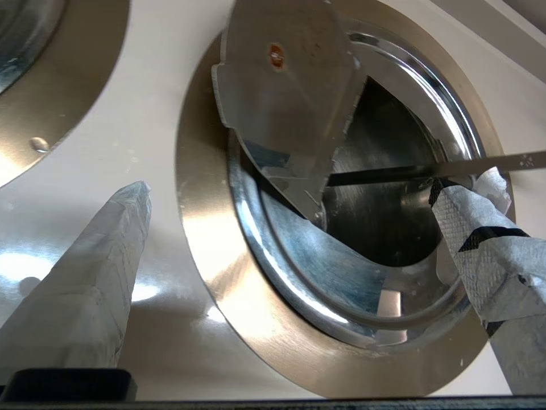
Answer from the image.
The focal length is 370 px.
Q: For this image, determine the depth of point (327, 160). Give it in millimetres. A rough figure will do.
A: 253 millimetres from the camera.
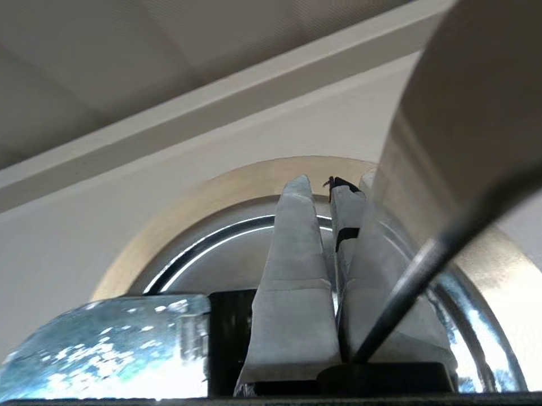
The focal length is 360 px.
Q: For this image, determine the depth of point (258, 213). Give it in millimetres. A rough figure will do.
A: 211 millimetres from the camera.
